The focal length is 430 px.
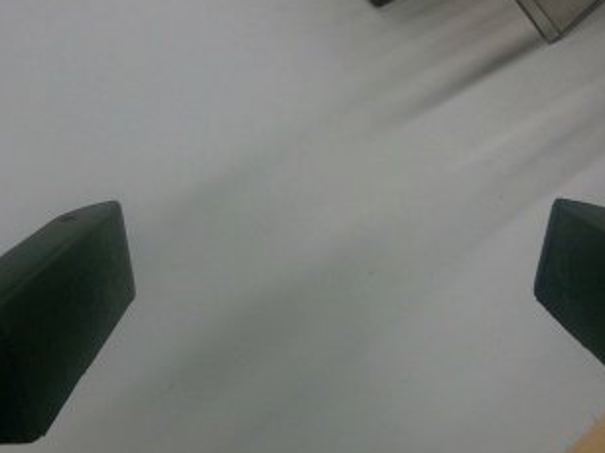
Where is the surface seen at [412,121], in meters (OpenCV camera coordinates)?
(0.057, -0.054, 0.219)

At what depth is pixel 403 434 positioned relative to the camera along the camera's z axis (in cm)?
17.0

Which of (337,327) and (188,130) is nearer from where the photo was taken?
(337,327)

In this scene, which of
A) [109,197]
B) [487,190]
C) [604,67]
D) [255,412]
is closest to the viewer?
[255,412]

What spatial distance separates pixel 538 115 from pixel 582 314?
18.2 cm

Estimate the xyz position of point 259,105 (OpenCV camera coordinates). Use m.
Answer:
(-0.021, -0.060, 0.212)

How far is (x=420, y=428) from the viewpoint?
0.172 m

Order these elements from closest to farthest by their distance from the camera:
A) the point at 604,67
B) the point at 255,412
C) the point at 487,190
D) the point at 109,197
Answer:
the point at 255,412, the point at 109,197, the point at 487,190, the point at 604,67

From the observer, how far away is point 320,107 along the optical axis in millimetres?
215

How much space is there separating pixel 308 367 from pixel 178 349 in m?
0.053

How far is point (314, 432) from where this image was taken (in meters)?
0.167

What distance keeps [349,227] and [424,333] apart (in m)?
0.057

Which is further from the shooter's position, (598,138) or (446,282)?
(598,138)

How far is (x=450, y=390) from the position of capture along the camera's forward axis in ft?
0.584

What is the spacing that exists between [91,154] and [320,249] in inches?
4.43

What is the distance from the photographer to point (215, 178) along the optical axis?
0.646 ft

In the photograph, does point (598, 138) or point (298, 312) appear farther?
point (598, 138)

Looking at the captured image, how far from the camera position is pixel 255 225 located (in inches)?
7.54

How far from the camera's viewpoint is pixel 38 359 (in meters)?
0.063

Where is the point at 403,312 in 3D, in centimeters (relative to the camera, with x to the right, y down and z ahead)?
(4.4, 3.7, 18.7)

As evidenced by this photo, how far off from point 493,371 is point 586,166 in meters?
0.123

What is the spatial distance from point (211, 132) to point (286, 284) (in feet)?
0.267

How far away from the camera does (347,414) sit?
170 millimetres
